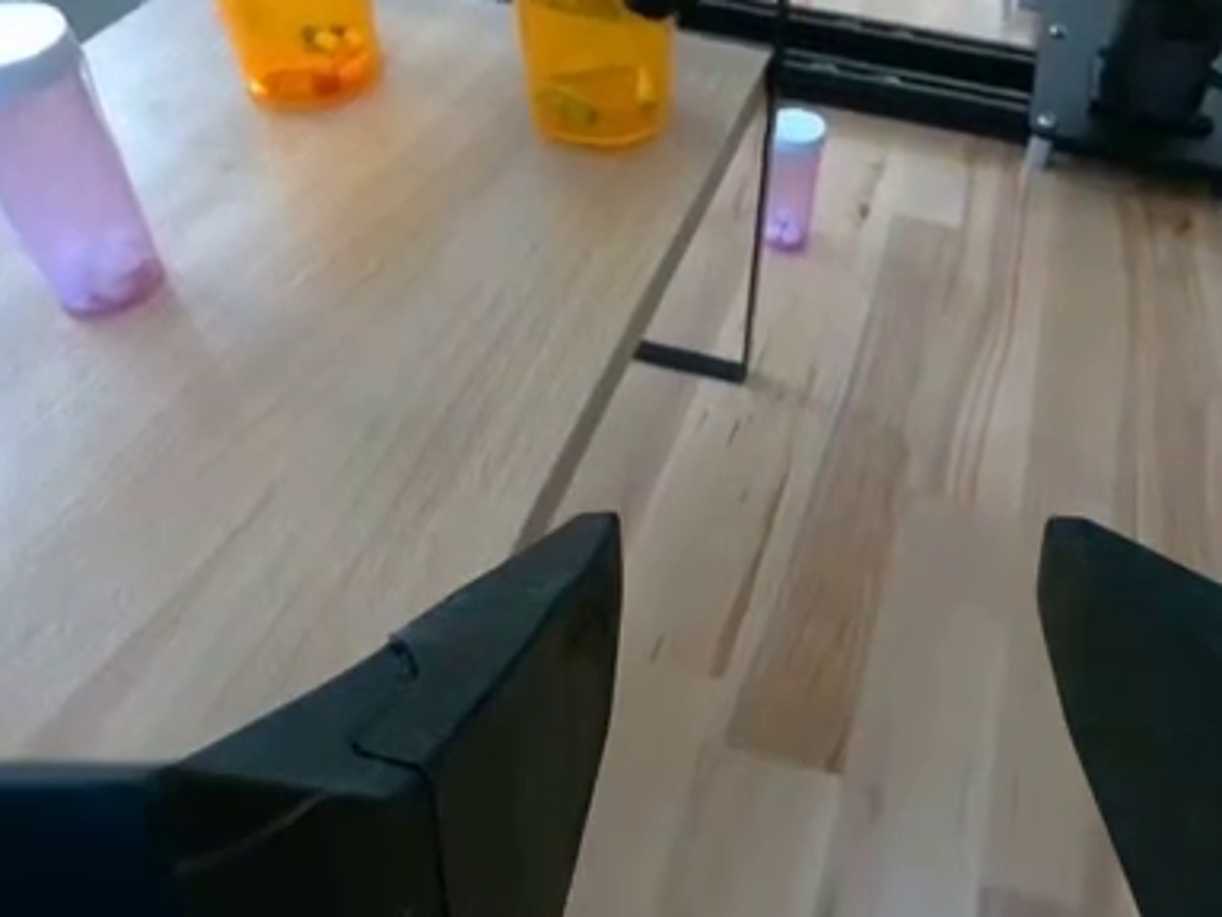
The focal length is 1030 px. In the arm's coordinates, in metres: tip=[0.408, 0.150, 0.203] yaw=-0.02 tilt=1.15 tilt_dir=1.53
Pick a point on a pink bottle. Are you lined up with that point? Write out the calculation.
Pink bottle: at (39, 151)
Spot straight below the gripper: below the picture
Gap right in the picture ≈ -0.149 m
Gap up in the picture ≈ 0.110 m
Picture right, in the arm's axes = (cos(yaw), sin(yaw)) = (cos(-0.02), sin(-0.02)) = (1.000, -0.020)
Picture up, in the arm's axes = (-sin(yaw), cos(yaw)) = (0.020, 1.000)
Move = gap right × picture right + gap up × picture up = -0.149 × (1.000, -0.020) + 0.110 × (0.020, 1.000) = (-0.147, 0.113) m
Goal = tip + move = (0.408, 0.150) + (-0.147, 0.113) = (0.261, 0.263) m
Length of the move = √((-0.147)² + 0.113²) = 0.185 m
Lined up (within 0.02 m)? 0.185 ≥ 0.02, so no
